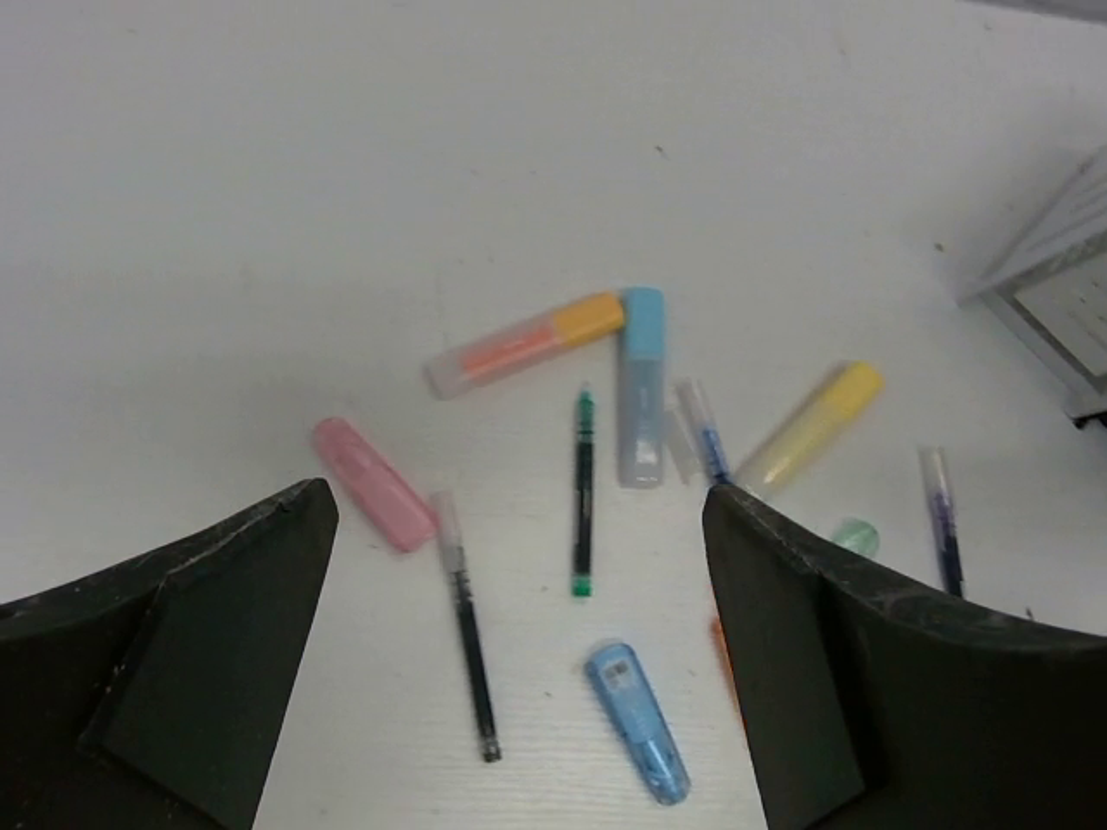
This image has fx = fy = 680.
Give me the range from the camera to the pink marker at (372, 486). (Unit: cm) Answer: That's 35.9 cm.
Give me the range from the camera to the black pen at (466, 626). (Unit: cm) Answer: That's 35.6 cm.
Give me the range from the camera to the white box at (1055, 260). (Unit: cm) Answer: That's 39.8 cm.
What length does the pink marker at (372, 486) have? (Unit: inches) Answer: My estimate is 3.4 in.
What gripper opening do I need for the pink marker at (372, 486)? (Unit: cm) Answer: Maybe 2.6 cm.
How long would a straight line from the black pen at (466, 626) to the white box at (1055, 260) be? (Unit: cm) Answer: Looks like 40.2 cm.
